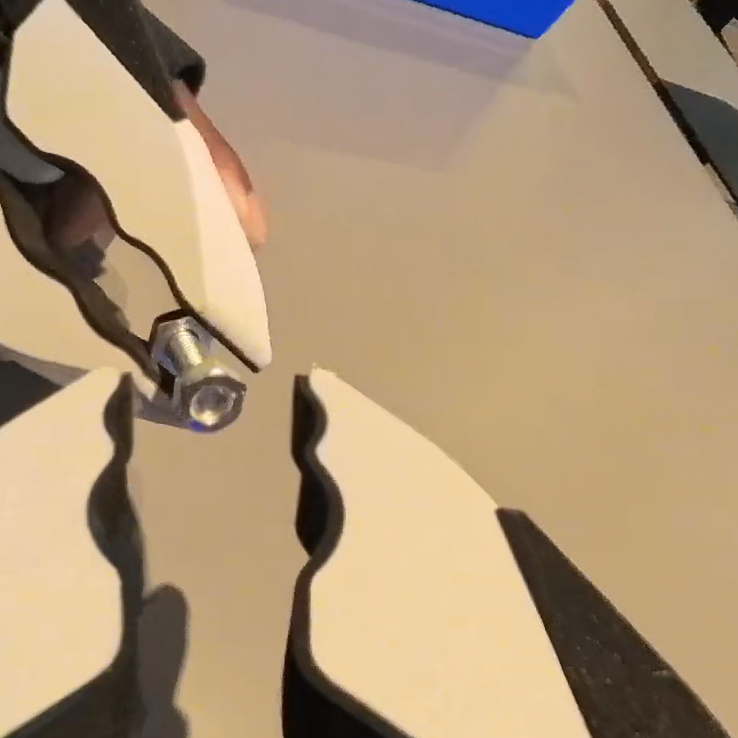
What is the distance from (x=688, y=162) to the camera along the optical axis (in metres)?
0.615

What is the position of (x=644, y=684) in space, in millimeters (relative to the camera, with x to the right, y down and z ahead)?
(25, 31, 75)

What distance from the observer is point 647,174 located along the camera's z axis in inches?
22.44

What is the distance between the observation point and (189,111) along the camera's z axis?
17.3 cm

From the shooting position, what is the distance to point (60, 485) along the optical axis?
3.37 inches

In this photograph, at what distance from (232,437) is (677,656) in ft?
0.658

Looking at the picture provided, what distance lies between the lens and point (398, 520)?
0.090 meters

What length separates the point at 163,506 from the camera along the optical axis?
0.222m

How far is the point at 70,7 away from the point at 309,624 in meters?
0.141

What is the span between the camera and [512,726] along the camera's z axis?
6.7 cm

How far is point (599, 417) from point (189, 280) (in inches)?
10.69

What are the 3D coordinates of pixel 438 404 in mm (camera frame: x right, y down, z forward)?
(25, 17, 320)

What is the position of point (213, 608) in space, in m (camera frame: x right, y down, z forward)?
(-0.050, 0.076, 0.212)

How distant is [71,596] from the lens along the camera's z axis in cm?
7.0

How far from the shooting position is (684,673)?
0.307 meters
